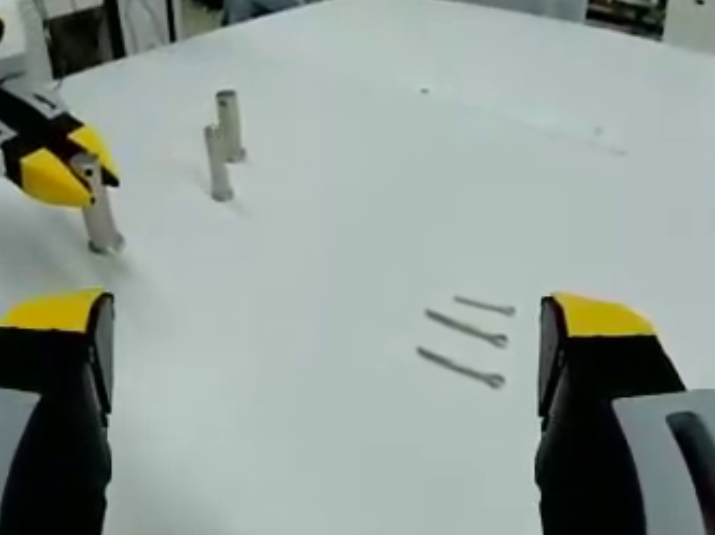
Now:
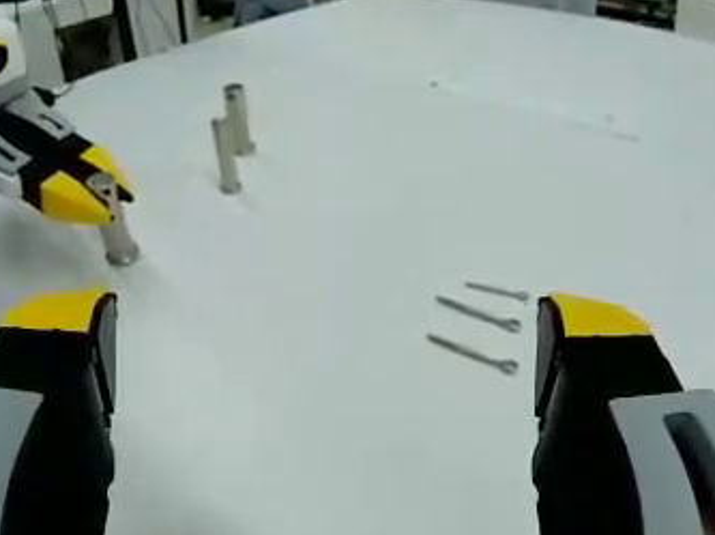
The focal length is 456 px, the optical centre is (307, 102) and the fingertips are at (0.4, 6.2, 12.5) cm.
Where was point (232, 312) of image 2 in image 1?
[223, 316]
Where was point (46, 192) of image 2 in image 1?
[26, 168]
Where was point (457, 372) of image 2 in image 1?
[446, 384]
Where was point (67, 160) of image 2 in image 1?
[53, 138]
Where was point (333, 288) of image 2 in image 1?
[324, 298]
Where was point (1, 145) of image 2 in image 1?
out of view
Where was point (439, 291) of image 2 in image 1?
[428, 305]
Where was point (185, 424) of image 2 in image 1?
[177, 423]
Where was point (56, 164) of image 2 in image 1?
[41, 141]
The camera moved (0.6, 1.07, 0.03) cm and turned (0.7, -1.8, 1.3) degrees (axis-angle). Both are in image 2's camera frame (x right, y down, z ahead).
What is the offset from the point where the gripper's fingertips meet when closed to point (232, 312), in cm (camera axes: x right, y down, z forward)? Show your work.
Match in image 1: (223, 316)
Lens distortion: too large to triangulate
Depth ≈ 24.2 cm
Right of the camera ≈ -4.3 cm
Down from the camera ≈ 12.2 cm
From the fingertips = (right, down, depth) − fingertips = (-4.3, 12.2, 24.2) − (0.4, 6.2, 12.5) = (-4.7, 6.0, 11.7) cm
Between the fingers? no
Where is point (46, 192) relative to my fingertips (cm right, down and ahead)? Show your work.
Match in image 1: (26, 168)
Lens distortion: too large to triangulate
Depth ≈ 24.5 cm
Right of the camera ≈ -16.2 cm
Down from the camera ≈ 5.6 cm
From the fingertips = (right, down, depth) − fingertips = (-16.2, 5.6, 24.5) − (0.4, 6.2, 12.5) = (-16.6, -0.6, 12.0) cm
Between the fingers? no
